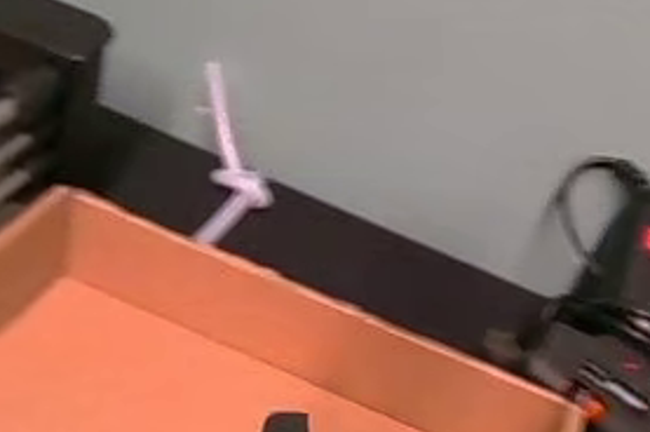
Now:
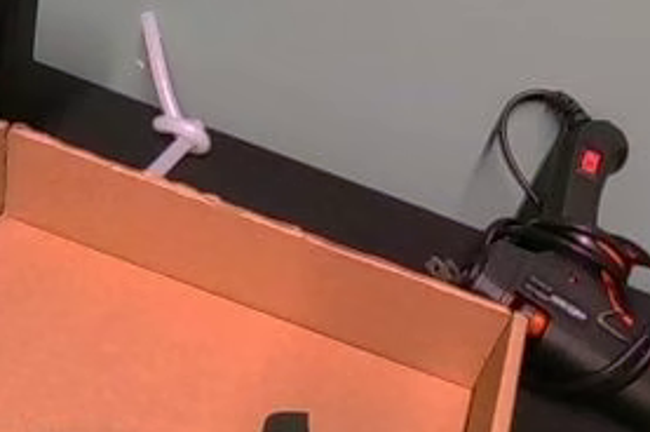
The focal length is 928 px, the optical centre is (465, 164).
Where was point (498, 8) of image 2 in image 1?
[565, 75]
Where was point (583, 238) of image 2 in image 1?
[641, 322]
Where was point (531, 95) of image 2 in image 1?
[596, 162]
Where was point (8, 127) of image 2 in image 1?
[69, 194]
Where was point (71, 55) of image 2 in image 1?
[135, 96]
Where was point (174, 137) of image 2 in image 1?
[234, 191]
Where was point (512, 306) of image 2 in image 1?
[568, 394]
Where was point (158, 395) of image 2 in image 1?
out of view
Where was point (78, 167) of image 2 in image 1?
[138, 235]
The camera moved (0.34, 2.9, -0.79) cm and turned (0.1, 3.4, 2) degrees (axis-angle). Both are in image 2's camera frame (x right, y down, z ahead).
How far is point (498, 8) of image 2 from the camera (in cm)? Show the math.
Match in image 1: (565, 75)
Lens distortion: small
Corrected for the turn = (565, 75) rotated by (-0.1, -3.4, -2) degrees = (506, 75)
Disparity in y = 75 - 8 = 67 px
Pixels from centre = 75 - 164 = -89 px
Depth = (focal length · move down - pixels from centre · move ahead) / disparity = (928 · 2.9 - (-89) · (-0.79)) / 67 = (2691.2 - 70.31) / 67 = 2620.89 / 67 = 39.1 cm
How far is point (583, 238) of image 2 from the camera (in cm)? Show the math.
Match in image 1: (641, 322)
Lens distortion: small
Corrected for the turn = (641, 322) rotated by (-0.1, -3.4, -2) degrees = (590, 317)
Disparity in y = 317 - 238 = 79 px
Pixels from centre = 317 - 164 = 153 px
Depth = (focal length · move down - pixels from centre · move ahead) / disparity = (928 · 2.9 - 153 · (-0.79)) / 79 = (2691.2 - (-120.87)) / 79 = 2812.07 / 79 = 35.6 cm
